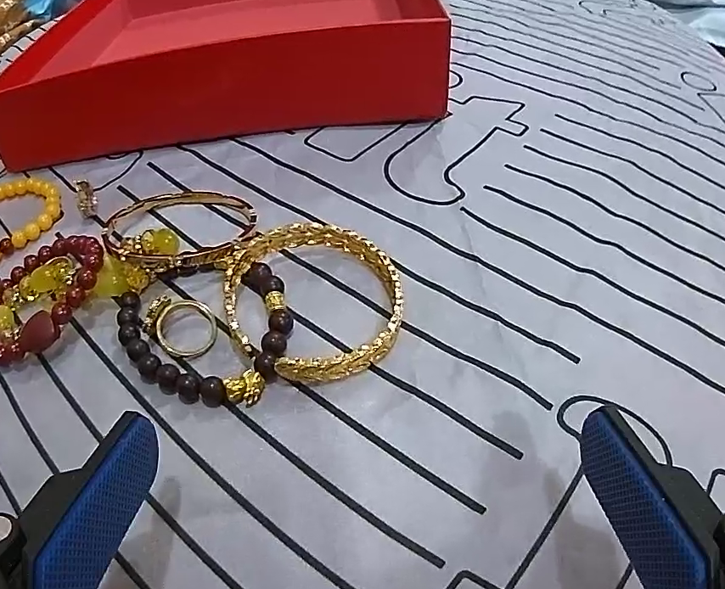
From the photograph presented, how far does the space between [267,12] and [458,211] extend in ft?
0.887

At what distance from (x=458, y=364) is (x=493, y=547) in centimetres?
5.6

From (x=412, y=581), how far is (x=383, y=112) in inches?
7.50

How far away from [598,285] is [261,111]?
0.160 m

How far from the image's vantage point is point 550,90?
0.260 metres

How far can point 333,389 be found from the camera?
15.3 centimetres

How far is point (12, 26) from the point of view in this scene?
0.447 metres

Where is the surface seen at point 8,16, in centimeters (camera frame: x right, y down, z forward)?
(-39.8, -30.4, 42.6)

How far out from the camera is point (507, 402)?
0.475ft

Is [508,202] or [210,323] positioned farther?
[508,202]

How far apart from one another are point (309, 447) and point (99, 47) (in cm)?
34.6

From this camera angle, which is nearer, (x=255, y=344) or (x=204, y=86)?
(x=255, y=344)

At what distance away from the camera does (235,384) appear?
0.149m

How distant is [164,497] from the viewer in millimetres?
131

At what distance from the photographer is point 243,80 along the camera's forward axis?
212 millimetres

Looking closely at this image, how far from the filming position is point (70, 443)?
14.2 cm

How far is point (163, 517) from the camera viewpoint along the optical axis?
127 millimetres

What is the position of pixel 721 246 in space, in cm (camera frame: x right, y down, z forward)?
(14.5, -1.8, 17.7)

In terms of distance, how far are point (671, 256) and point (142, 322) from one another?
0.196m

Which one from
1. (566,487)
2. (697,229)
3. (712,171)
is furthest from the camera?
(712,171)

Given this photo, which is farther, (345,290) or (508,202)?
(508,202)

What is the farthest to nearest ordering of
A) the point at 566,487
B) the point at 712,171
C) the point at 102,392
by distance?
the point at 712,171
the point at 102,392
the point at 566,487

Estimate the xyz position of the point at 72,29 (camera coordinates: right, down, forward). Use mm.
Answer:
(-200, -179, 288)
